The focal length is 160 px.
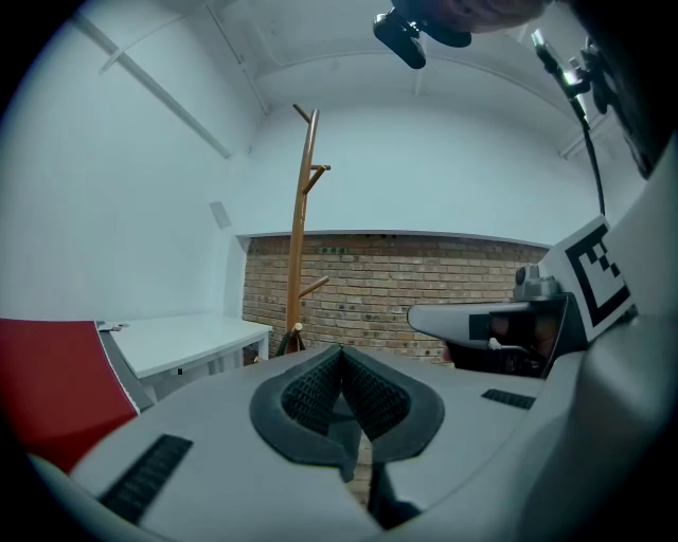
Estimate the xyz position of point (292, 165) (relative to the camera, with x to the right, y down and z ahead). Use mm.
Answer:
(-377, -857, 1159)

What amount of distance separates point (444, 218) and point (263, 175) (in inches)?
57.70

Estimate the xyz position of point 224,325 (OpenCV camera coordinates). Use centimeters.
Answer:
(-71.4, 35.0, 84.6)

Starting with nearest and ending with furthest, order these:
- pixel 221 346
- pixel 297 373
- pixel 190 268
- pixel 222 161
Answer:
pixel 297 373, pixel 221 346, pixel 190 268, pixel 222 161

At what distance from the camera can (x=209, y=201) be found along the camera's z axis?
1.004 meters

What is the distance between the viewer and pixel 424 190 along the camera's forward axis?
0.955 metres

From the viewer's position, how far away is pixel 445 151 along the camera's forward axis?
0.953 m

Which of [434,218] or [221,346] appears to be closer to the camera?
[221,346]

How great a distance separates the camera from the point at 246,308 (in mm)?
1240

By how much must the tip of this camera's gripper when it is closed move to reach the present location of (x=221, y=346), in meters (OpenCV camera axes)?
(-0.531, 0.293, 0.475)

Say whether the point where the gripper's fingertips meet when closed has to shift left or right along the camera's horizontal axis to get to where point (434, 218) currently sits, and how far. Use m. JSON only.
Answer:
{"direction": "right", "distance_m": 0.614}

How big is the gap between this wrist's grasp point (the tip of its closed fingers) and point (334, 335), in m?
1.074

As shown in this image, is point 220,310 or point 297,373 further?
point 220,310

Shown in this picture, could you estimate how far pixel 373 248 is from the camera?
1.127 meters

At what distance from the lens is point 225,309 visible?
1.100m

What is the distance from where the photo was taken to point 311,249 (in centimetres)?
120.9

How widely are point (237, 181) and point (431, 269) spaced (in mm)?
1811

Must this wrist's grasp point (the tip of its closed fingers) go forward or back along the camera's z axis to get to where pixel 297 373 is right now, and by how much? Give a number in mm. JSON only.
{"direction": "back", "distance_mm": 41}

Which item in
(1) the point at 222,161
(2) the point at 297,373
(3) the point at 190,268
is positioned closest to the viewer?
(2) the point at 297,373

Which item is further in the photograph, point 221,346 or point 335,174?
point 335,174

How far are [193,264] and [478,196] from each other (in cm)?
211.5

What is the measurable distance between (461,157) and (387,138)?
61.4 centimetres

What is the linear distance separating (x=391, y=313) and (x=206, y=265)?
4.682ft

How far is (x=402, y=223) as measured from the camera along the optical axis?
3.150 feet

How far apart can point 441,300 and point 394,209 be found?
70.1 cm

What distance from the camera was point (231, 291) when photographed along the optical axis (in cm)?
116.4

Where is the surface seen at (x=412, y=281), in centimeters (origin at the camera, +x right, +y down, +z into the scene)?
(51.0, 8.0, 105.0)
